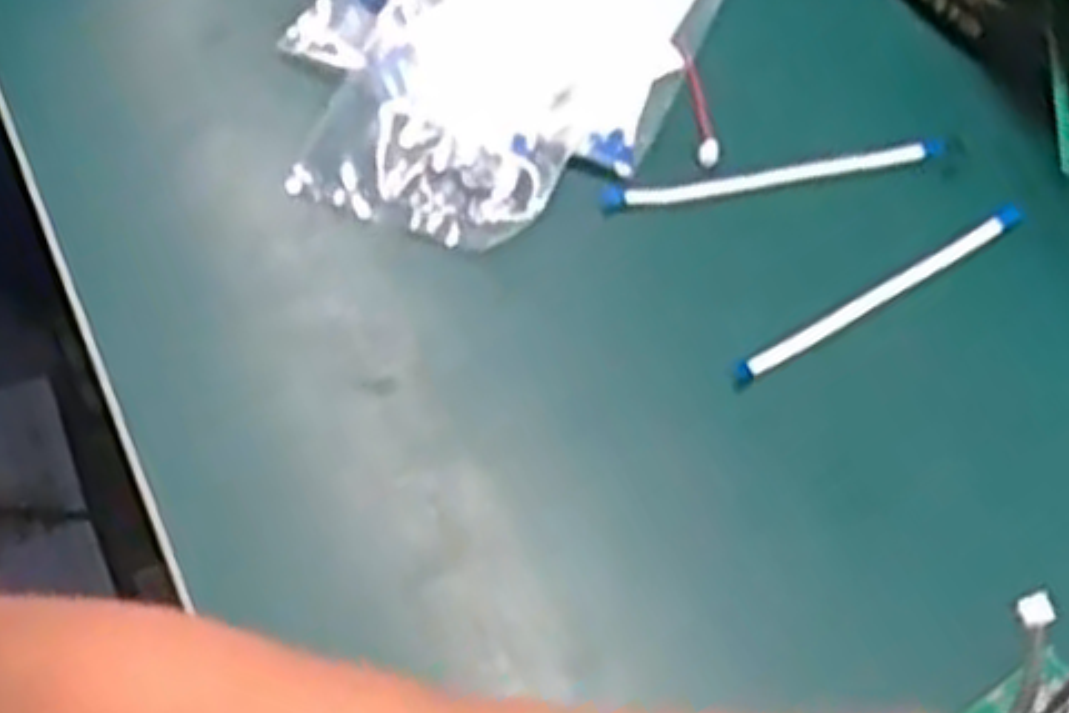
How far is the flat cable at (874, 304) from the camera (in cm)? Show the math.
Endpoints: (733, 381), (1019, 215)
Actual size ~ 10.3 cm
Apparent size = sqrt((1019 - 733)**2 + (381 - 215)**2) = 331 px
Focal length ~ 1620 px
Distance from the camera = focal length * actual size / apparent size = 1620 * 10.3 / 331 = 50.4 cm
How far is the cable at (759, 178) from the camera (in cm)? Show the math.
Endpoints: (604, 203), (943, 151)
Actual size ~ 11.3 cm
Apparent size = sqrt((943 - 604)**2 + (203 - 151)**2) = 343 px
Distance from the camera = focal length * actual size / apparent size = 1620 * 11.3 / 343 = 53.4 cm
